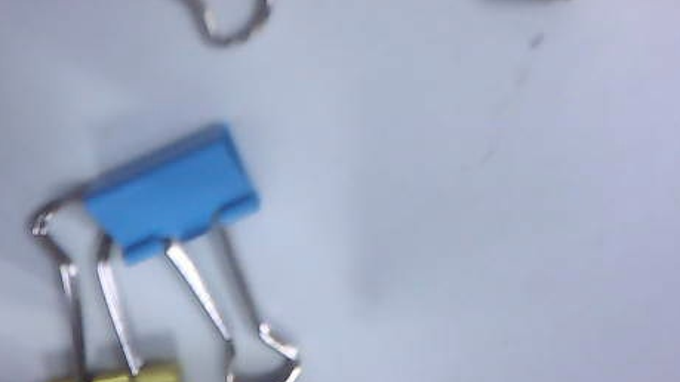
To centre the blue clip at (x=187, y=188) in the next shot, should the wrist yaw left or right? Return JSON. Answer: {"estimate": "left"}
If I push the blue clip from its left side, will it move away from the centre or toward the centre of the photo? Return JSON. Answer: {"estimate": "toward the centre"}
